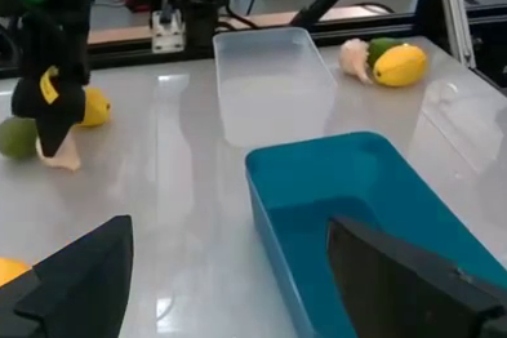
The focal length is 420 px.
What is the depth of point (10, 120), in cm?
48.5
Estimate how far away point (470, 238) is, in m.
0.28
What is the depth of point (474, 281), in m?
0.07
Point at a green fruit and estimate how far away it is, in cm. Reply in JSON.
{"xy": [16, 133], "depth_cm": 47.8}
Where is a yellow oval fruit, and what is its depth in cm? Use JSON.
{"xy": [400, 67], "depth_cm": 54.3}
